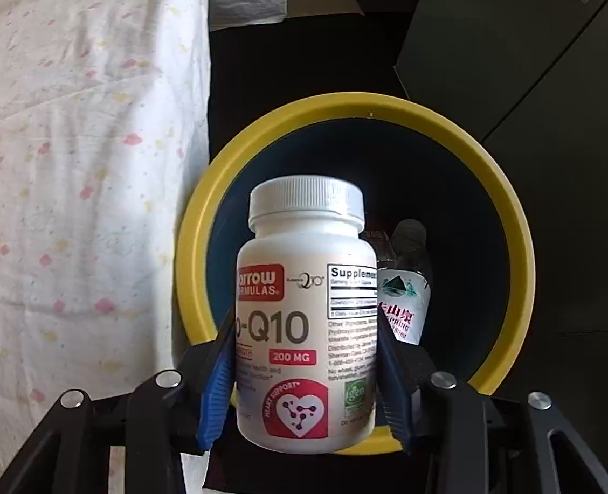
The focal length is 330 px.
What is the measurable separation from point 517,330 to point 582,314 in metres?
0.376

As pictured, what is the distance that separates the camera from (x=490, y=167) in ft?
0.656

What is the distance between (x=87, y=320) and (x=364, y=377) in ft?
0.419

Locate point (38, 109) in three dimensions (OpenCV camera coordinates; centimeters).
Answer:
(-18.0, -9.0, 15.5)

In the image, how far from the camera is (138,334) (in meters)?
0.137

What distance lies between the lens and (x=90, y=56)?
16.3 centimetres

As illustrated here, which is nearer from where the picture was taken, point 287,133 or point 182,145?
point 182,145

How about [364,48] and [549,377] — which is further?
[364,48]

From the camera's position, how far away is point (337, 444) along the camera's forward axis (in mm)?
83

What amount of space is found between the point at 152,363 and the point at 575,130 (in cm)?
54.9

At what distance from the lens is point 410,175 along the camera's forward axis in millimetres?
251

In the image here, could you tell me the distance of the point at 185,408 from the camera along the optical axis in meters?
0.071

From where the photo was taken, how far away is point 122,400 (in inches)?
2.81

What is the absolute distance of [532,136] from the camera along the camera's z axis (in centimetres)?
43.5

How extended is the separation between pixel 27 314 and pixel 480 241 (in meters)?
0.298

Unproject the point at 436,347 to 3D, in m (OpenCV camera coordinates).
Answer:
(0.103, 0.078, 0.235)

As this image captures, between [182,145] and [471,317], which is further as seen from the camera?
[471,317]
